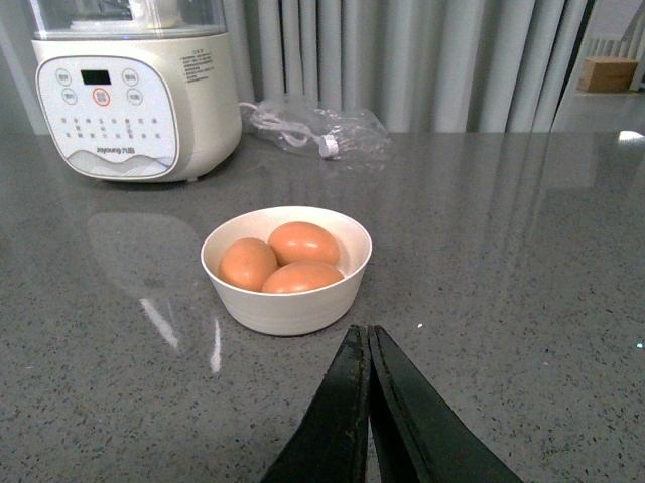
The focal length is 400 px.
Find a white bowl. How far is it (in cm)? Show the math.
Location: (276, 314)
Edge pixels: (206, 271), (364, 271)
Span in the image = 364 − 206 = 158 px
Real span ≈ 10.5 cm
Depth = focal length × real span / span in the image = 400 × 10.5 / 158 = 26.6 cm
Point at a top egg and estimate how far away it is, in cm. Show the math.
Location: (296, 240)
Edge pixels: (268, 243), (338, 243)
Span in the image = 338 − 268 = 70 px
Real span ≈ 5.3 cm
Depth = focal length × real span / span in the image = 400 × 5.3 / 70 = 30.3 cm
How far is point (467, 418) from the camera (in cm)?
21.2
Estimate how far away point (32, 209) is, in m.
0.450
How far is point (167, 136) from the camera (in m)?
0.433
